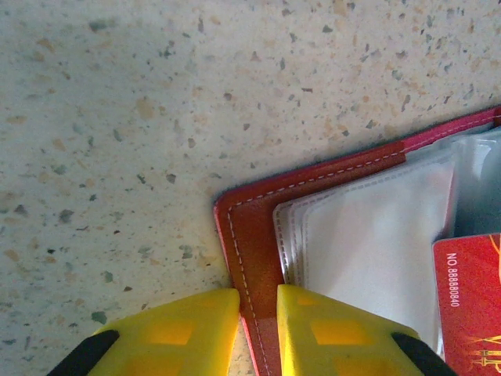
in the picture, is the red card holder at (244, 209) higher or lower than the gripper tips In the picture, the red card holder at (244, 209) appears higher than the gripper tips.
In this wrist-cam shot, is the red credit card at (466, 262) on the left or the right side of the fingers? My answer: right.
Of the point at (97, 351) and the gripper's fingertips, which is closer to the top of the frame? The gripper's fingertips are nearer the top of the frame than the point at (97, 351).
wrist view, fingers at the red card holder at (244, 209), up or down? The answer is up.
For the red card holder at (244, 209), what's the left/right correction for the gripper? Should be 0.1in left.
